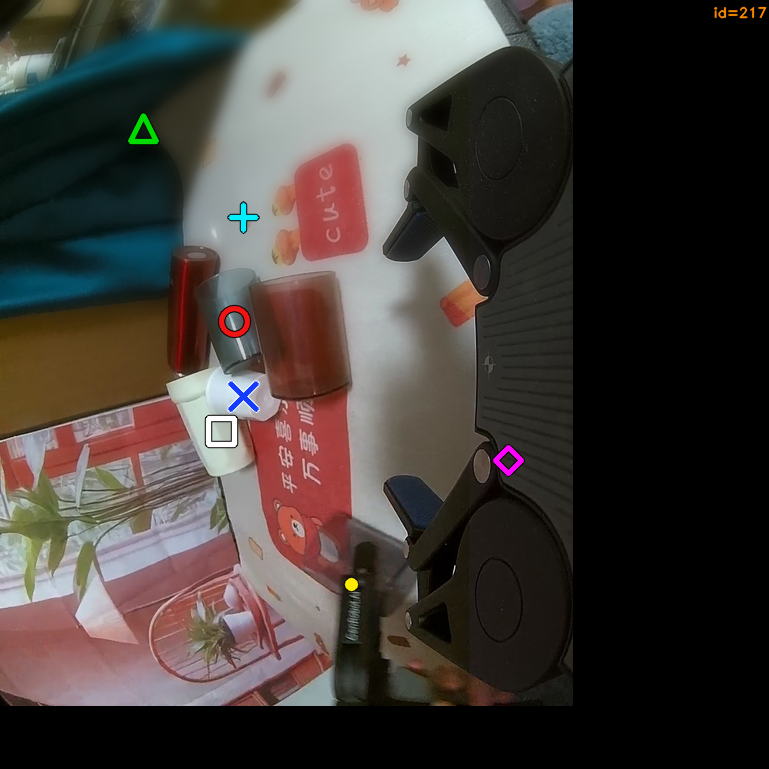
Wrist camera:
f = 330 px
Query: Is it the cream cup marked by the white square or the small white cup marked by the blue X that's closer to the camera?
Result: The small white cup
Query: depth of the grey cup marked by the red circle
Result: 298mm
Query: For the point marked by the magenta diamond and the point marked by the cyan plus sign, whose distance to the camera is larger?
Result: The point marked by the cyan plus sign
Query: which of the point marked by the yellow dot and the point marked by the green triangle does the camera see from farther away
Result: The point marked by the green triangle
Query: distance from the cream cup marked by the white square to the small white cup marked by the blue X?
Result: 85mm
